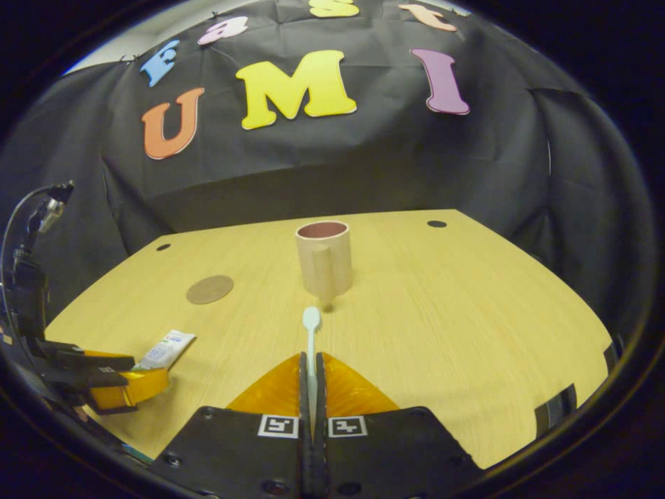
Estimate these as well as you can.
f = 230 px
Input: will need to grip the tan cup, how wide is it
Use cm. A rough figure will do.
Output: 7 cm
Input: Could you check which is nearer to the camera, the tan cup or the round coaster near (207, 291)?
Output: The tan cup
